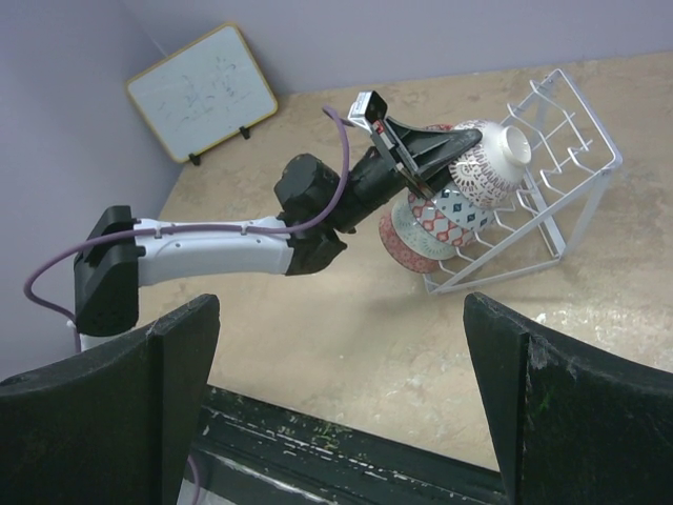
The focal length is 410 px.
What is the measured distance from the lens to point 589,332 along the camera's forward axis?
53.5 centimetres

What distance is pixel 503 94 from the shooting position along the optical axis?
76.9cm

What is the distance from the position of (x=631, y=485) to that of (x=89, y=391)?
9.5 centimetres

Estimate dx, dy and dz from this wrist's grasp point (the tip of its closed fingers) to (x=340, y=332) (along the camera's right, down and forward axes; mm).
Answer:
(-5, 105, 521)

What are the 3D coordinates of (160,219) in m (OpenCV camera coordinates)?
(-0.446, -0.094, 1.000)

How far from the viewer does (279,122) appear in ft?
3.24

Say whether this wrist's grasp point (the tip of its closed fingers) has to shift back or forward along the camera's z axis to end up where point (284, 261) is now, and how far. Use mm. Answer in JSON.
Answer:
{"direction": "forward", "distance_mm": 366}

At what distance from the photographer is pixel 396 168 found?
0.46m

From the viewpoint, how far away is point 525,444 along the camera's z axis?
3.93 inches

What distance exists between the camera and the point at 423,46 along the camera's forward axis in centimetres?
81.1

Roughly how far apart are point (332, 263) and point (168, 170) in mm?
585

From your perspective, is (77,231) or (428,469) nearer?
(428,469)

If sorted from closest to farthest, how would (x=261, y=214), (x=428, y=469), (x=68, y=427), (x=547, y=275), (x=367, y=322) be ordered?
(x=68, y=427)
(x=428, y=469)
(x=547, y=275)
(x=367, y=322)
(x=261, y=214)

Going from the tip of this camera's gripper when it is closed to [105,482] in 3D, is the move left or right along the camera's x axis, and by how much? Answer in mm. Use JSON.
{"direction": "left", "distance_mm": 46}

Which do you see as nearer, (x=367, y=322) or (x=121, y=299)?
(x=121, y=299)

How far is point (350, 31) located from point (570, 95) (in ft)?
1.43

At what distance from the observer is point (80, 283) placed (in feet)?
1.47

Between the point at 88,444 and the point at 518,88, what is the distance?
85.4 centimetres

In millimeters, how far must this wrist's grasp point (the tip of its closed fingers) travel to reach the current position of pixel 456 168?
367

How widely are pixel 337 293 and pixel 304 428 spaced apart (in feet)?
0.73

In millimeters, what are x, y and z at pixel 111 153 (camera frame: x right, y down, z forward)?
(-524, -238, 925)

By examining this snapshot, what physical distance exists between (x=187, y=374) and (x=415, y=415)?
508 mm

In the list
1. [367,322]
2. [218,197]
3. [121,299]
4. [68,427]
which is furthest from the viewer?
[218,197]

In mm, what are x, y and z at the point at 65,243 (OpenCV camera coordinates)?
(-578, -30, 849)

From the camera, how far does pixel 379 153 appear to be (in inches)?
19.75

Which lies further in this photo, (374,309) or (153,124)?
(153,124)

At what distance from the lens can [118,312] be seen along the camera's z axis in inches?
17.73
